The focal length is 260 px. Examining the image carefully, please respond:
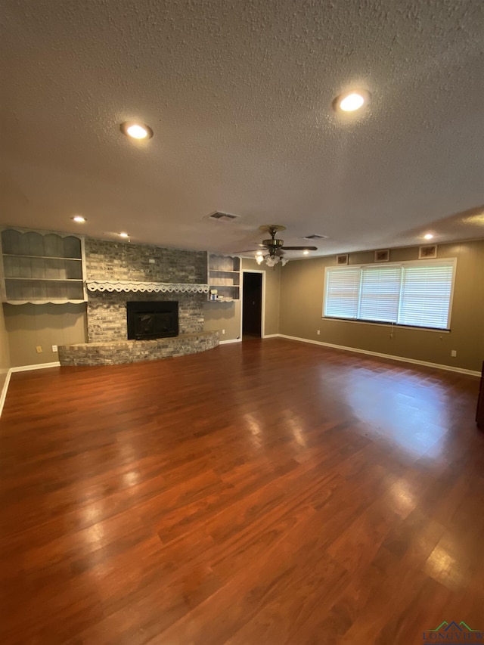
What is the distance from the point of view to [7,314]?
4680 mm

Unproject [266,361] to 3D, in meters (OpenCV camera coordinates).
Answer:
(0.53, 0.86, 5.71)

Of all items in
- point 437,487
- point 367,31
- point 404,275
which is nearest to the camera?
point 367,31

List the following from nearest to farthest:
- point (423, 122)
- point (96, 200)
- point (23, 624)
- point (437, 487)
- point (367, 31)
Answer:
point (367, 31), point (23, 624), point (423, 122), point (437, 487), point (96, 200)

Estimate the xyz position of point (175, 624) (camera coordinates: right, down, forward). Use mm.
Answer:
(-307, 1388, 1205)

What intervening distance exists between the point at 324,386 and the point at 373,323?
299 centimetres

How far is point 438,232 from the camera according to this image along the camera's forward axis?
14.3 ft

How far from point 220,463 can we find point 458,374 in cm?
513

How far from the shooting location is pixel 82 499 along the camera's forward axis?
6.34ft

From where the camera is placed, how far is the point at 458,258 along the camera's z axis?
5.09 m

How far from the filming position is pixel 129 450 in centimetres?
253

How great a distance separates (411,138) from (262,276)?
21.0 feet

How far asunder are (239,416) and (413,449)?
1.84 meters

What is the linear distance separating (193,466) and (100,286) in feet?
13.8

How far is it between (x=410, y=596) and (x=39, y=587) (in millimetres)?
1898

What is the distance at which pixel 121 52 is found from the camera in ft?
3.62

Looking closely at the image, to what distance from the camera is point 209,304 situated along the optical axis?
7.16 metres

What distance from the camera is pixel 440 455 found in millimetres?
2500

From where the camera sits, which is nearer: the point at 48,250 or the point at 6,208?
the point at 6,208

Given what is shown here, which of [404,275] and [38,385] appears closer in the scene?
[38,385]

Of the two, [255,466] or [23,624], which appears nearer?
[23,624]

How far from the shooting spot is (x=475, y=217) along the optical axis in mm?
3438

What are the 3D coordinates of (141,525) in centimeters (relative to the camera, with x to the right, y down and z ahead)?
(-66, 133, 173)
